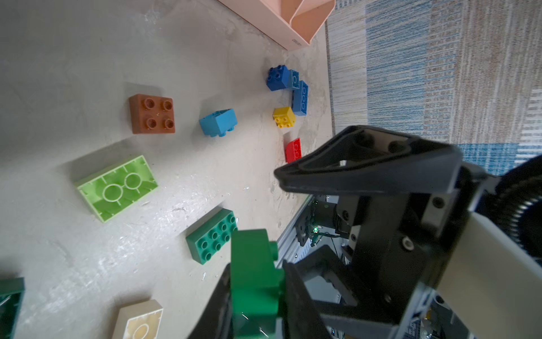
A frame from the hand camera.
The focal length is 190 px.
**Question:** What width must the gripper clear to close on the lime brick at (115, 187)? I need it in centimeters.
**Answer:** 3.0

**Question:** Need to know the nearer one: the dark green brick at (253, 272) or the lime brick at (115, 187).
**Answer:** dark green brick

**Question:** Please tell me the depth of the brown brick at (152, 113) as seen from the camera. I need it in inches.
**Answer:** 6.6

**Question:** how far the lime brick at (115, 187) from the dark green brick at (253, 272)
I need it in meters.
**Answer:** 0.131

